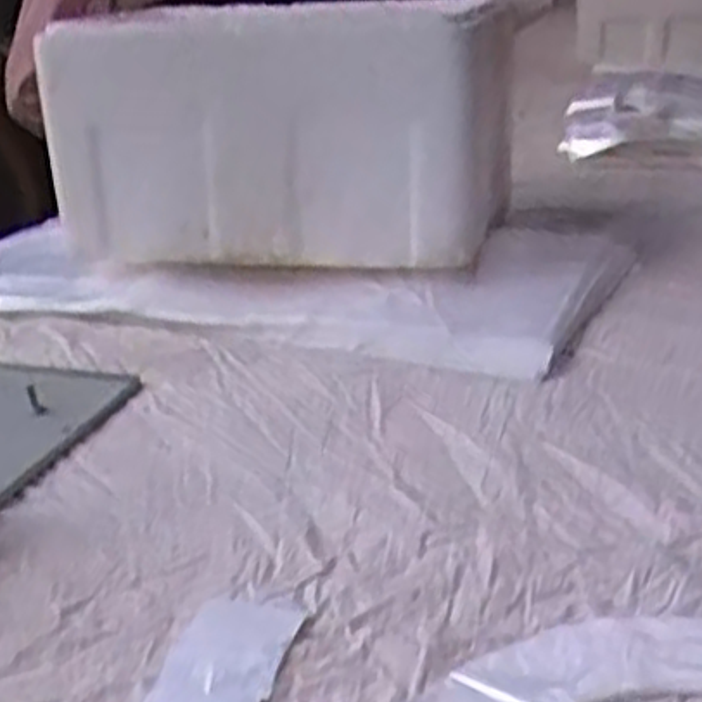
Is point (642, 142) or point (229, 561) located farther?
point (642, 142)

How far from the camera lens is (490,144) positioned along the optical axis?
1125mm

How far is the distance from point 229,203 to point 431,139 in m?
0.212

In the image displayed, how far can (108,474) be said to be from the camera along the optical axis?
88.0 centimetres

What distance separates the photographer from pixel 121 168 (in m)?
1.160

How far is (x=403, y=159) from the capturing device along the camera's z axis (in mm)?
1083

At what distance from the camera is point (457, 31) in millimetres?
1053

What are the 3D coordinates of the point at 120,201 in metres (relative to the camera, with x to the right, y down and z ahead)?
(-0.233, -0.150, 1.176)

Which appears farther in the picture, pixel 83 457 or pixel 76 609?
pixel 83 457

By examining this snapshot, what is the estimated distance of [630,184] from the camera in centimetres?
147.1

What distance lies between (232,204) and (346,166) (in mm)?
123

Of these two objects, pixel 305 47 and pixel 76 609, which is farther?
pixel 305 47

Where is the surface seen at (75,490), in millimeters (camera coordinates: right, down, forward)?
(-209, 105, 862)

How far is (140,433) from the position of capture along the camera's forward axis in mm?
943

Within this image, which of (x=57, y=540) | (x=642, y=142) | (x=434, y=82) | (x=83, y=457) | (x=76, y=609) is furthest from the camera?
(x=642, y=142)

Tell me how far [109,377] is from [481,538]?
1.409 ft

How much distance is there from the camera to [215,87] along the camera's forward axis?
1101 millimetres

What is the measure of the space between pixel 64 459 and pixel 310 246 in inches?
14.22

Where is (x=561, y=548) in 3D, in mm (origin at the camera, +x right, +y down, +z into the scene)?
(136, 128, 731)

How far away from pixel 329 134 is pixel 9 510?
1.540 ft

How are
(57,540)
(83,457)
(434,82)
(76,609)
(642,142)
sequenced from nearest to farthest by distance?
1. (76,609)
2. (57,540)
3. (83,457)
4. (434,82)
5. (642,142)

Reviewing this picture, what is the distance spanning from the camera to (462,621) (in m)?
0.673

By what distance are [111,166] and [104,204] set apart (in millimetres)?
43
